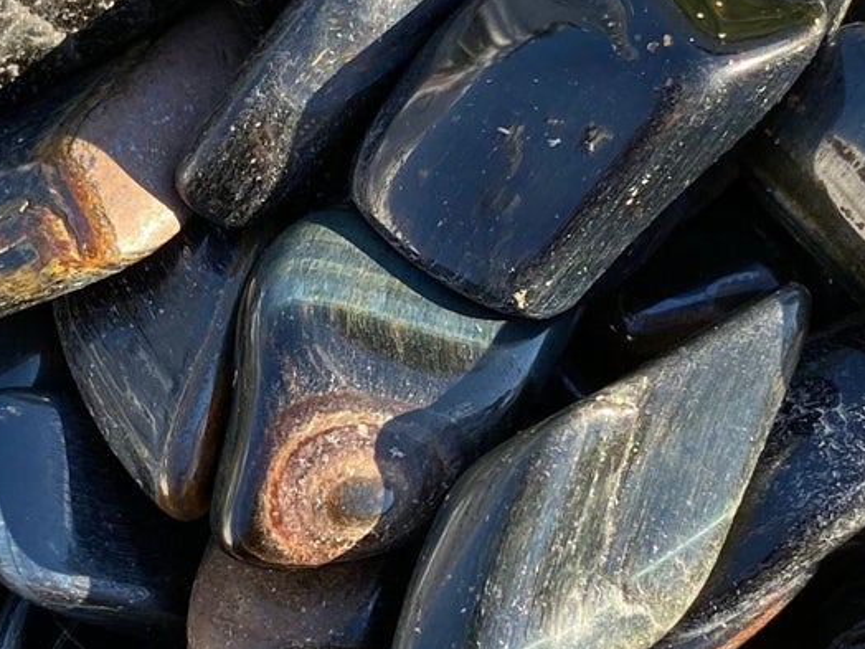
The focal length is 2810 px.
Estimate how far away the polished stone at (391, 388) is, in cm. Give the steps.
Opposite edges: (389, 248), (245, 559)
Actual size: about 2.2 cm
Size in pixels = sqrt((389 - 245)^2 + (559 - 248)^2) = 343 px
Depth = focal length * actual size / size in pixels = 2810 * 2.2 / 343 = 18.0 cm
